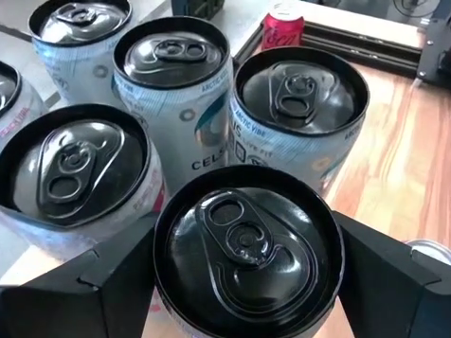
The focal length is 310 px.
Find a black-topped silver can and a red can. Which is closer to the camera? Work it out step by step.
Black-topped silver can: pixel (78, 176), depth ≈ 10.2 cm
Red can: pixel (284, 20), depth ≈ 48.4 cm
Comparison: 10.2 < 48.4
Closer: black-topped silver can
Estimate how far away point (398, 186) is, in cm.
44.7
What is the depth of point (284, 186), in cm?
10.1
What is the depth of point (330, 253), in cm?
9.4
